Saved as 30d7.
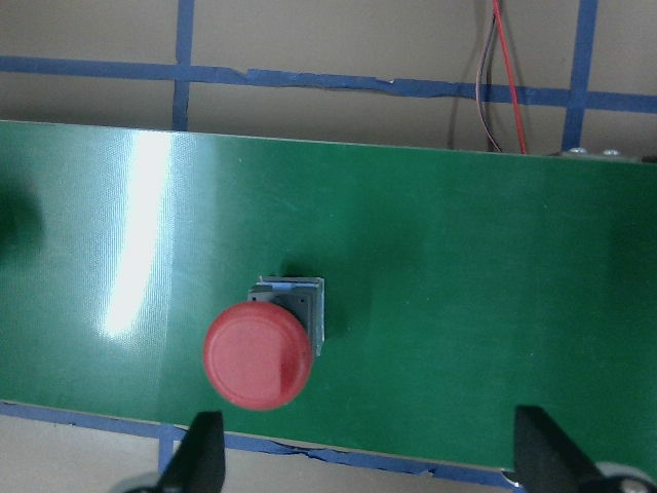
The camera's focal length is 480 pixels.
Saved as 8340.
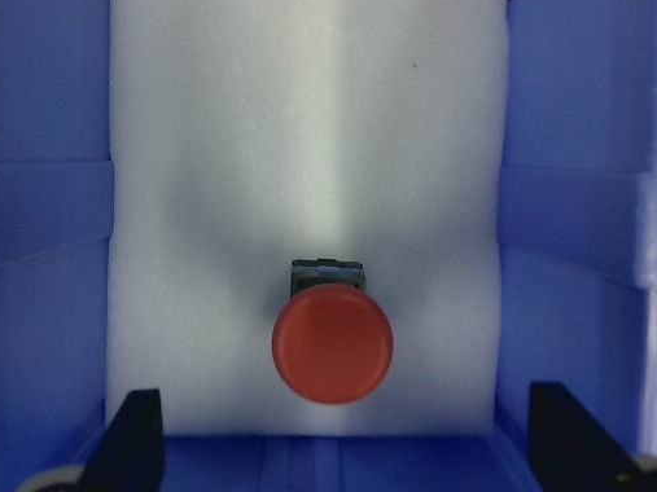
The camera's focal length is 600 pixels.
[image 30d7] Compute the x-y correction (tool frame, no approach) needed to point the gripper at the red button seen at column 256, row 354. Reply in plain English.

3.7 cm left and 1.9 cm up to line up with the red button seen at column 256, row 354.

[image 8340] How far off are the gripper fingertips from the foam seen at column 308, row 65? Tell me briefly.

About 14.7 cm.

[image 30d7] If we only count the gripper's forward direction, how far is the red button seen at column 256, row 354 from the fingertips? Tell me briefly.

Roughly 0.8 cm.

